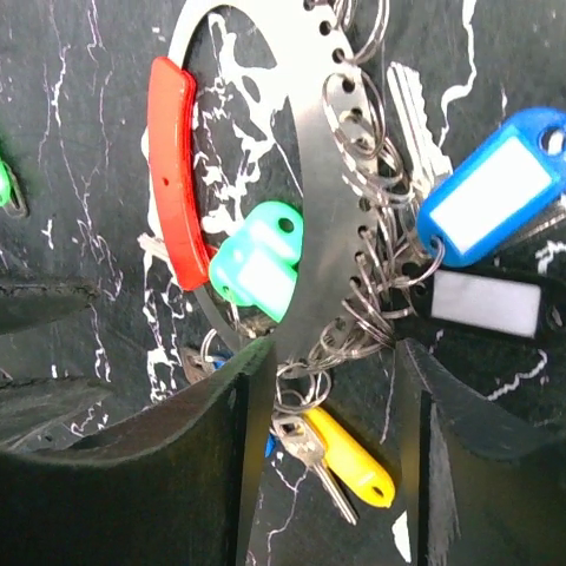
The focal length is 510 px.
Which of the yellow-tagged key at (x=349, y=460) or the small blue tag at (x=522, y=168) could a straight wire from the camera reach only using the longer length?
the yellow-tagged key
If a strip of tape covers one side edge of the picture far enough to hide the yellow-tagged key at (x=349, y=460) but not the small blue tag at (x=522, y=168), which edge is it on: left or right?
left
If the small blue tag at (x=522, y=168) were mistakenly moved to exactly where the yellow-tagged key at (x=349, y=460) is, would it shift to the right or left?
left
Suppose a radar at the camera lens pinged once. Would the echo off the yellow-tagged key at (x=349, y=460) arrive before the echo off the small blue tag at (x=522, y=168)?
no
